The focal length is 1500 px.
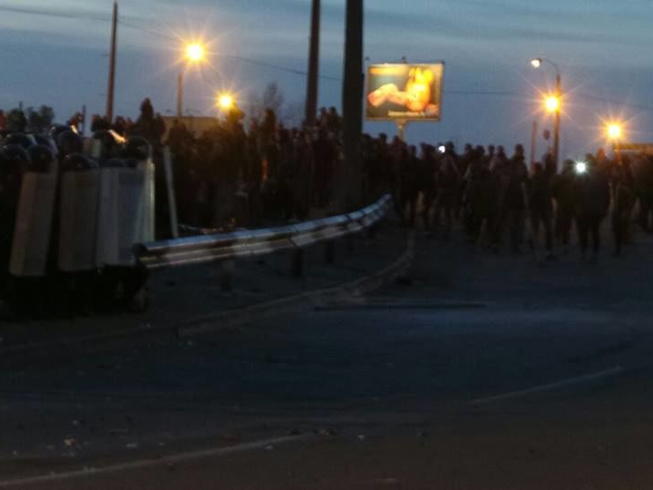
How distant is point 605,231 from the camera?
117ft

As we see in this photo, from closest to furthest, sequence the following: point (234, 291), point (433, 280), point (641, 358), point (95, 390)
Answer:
point (95, 390)
point (641, 358)
point (234, 291)
point (433, 280)

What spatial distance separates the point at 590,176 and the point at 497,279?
4563 mm

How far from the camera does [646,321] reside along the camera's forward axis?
58.2ft

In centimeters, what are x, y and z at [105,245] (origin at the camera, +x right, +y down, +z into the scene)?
(-212, 0, 1436)

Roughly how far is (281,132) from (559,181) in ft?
18.3

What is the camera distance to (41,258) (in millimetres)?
13653

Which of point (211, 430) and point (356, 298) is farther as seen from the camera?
point (356, 298)

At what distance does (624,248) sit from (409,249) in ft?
18.0

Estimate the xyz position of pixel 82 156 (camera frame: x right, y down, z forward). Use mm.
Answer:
(-2369, -857, 14512)

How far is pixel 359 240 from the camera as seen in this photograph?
92.7ft

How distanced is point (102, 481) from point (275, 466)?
41.0 inches

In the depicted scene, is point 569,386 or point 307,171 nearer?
point 569,386

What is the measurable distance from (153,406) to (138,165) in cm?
518

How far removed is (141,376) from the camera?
12.0m

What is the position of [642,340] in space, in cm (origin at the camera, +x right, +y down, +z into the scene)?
(329, 100, 1560)

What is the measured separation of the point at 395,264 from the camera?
24639mm

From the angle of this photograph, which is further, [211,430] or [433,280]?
[433,280]

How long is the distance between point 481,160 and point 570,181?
2.09 meters

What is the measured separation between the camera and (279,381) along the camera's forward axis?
478 inches

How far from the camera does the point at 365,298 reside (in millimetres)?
20015

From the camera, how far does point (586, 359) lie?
554 inches

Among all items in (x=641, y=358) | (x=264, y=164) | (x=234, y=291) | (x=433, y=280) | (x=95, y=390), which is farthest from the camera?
(x=264, y=164)
